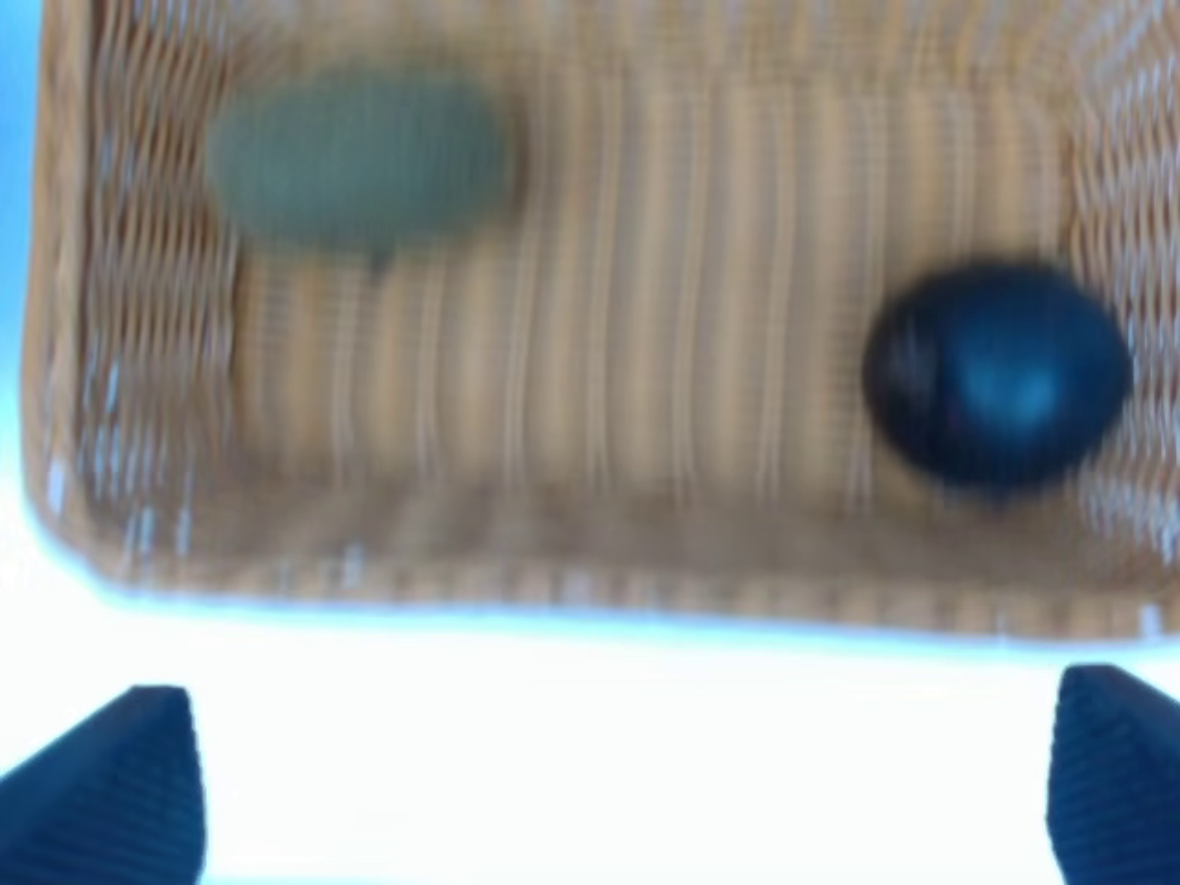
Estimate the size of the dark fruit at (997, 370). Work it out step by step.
Real size ≈ 6.1 cm
Endpoints: (907, 461), (1080, 288)
Size in the image = √((1080 - 907)² + (461 - 288)²) = 245 px
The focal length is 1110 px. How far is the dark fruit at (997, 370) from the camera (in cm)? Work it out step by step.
Distance from the camera = focal length · real size / size in the image = 1110 · 6.1 / 245 = 27.6 cm
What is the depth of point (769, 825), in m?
0.322
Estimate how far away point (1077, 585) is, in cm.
27.1
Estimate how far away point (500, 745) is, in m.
0.324
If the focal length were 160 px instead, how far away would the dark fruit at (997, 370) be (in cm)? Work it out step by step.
Distance from the camera = focal length · real size / size in the image = 160 · 6.1 / 245 = 4.0 cm
